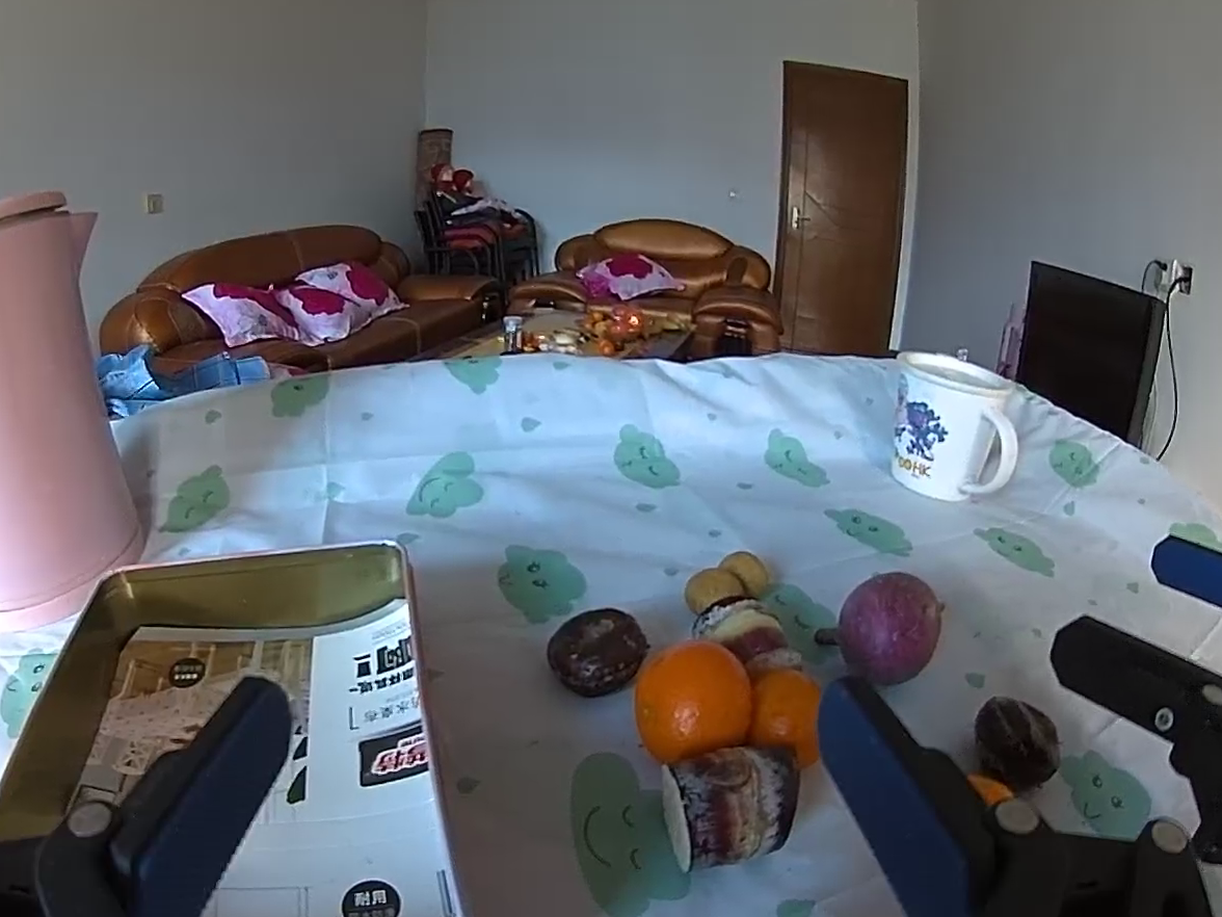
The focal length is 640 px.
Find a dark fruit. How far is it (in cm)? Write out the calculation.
Position in the image: (595, 651)
Edges: (556, 675), (640, 628)
Apparent span = √((640 - 556)² + (675 - 628)²) = 96 px
True span ≈ 3.9 cm
Depth = focal length · true span / apparent span = 640 · 3.9 / 96 = 26.0 cm
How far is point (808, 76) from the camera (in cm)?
332.7
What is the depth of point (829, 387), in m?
0.51
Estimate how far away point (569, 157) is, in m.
4.01
